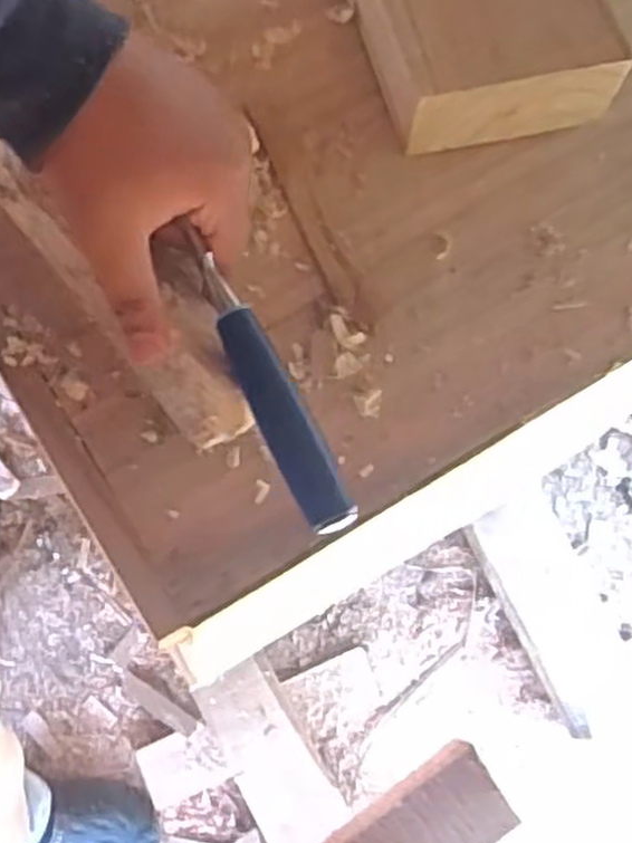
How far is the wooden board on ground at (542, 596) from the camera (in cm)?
133.7
